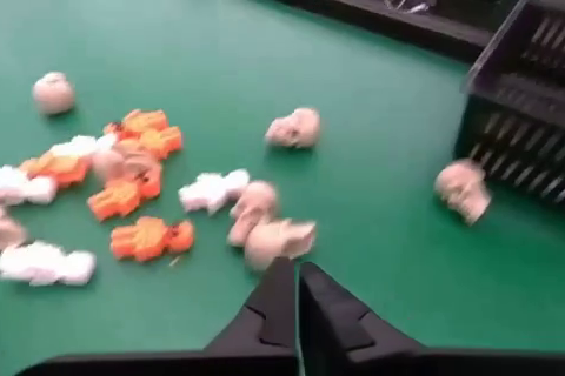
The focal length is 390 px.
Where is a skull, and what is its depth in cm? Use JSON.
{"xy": [459, 183], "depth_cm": 19.8}
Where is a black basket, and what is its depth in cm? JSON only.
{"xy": [545, 135], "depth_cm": 18.4}
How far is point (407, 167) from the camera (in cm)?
22.6
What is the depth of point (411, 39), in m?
0.331
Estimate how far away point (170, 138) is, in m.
0.218
